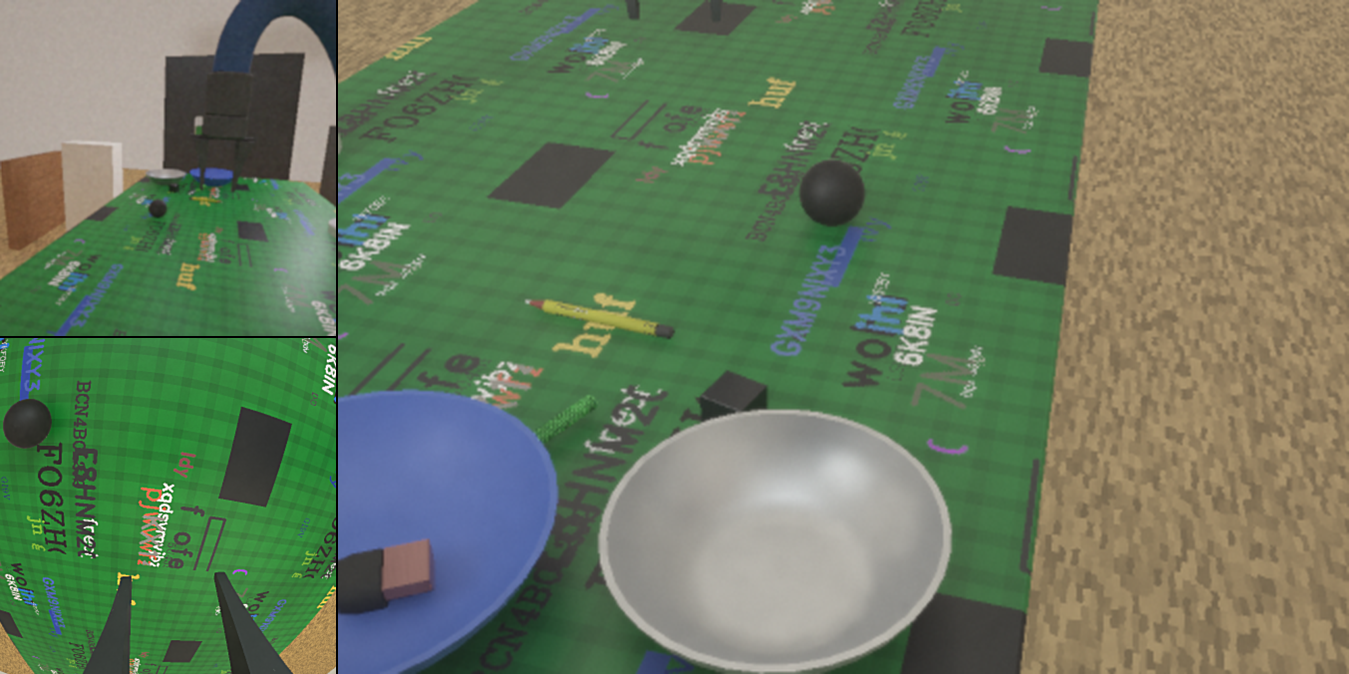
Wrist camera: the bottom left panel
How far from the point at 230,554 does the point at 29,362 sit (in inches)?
11.22

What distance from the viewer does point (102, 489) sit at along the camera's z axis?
0.21 m

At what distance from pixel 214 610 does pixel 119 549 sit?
0.17 m

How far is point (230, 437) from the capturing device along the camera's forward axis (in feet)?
0.62

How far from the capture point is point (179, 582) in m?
0.26

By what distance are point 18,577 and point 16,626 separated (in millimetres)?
157

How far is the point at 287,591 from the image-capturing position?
282 millimetres

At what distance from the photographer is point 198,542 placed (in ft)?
0.78

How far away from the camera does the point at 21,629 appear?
0.31m

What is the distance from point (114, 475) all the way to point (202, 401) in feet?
0.34

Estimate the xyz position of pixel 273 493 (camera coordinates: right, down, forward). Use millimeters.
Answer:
(108, -15, 214)

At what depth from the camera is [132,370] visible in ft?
0.53

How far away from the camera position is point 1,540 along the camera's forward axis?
0.741 ft

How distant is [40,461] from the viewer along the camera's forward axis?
7.48 inches

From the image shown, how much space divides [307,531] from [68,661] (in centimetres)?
50.3

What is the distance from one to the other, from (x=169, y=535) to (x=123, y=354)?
0.18 meters

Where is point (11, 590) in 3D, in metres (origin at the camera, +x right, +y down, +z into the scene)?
(-0.238, 0.122, 0.265)

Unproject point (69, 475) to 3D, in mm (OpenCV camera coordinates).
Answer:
(-93, -30, 199)
